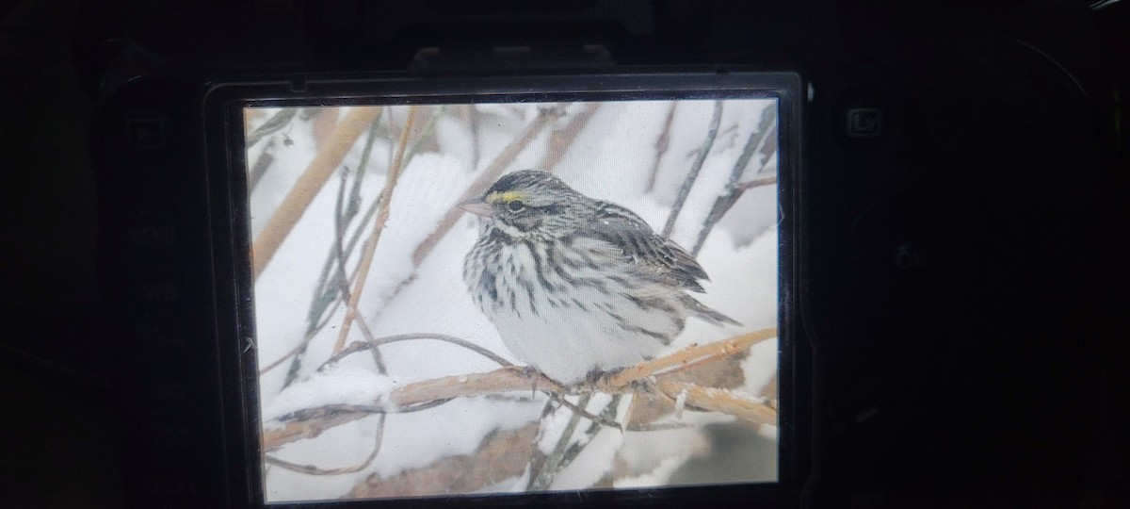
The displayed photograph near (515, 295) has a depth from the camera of 4 inches.
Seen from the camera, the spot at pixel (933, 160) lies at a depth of 4 inches.
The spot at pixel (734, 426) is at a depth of 4 inches.
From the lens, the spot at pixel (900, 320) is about 4 inches away.
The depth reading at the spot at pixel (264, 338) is 4 inches.
